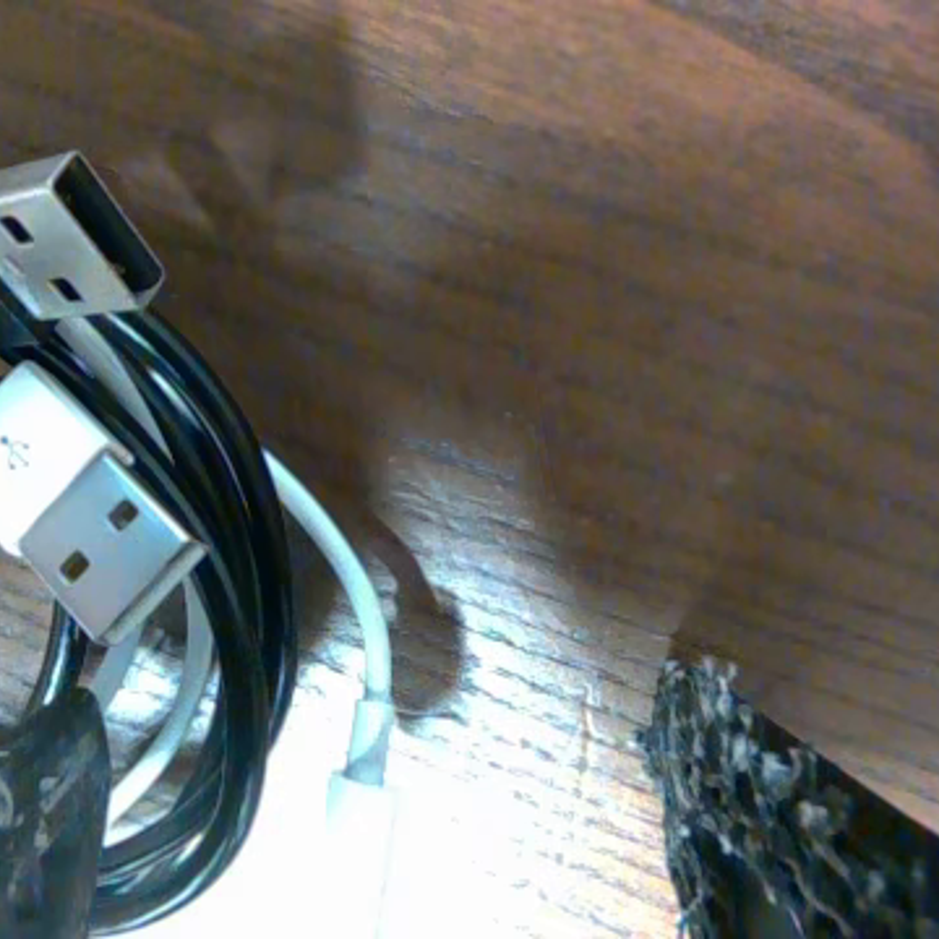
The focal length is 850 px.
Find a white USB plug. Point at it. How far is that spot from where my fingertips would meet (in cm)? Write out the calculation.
Where the fingertips would meet: at (358, 776), depth ≈ 9.5 cm
White USB plug: at (35, 465), depth ≈ 8.0 cm
Forward = object depth − fingertip depth = 8.0 − 9.5 = -1.5 cm
Right of the fingertips ≈ -3.1 cm
Down from the fingertips ≈ -3.5 cm
Straight-line distance = √(forward² + right² + down²) = √((-1.5)² + (-3.1)² + (-3.5)²) = 4.9 cm
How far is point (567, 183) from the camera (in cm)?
8.3
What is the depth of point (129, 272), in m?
0.074
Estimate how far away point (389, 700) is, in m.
0.101
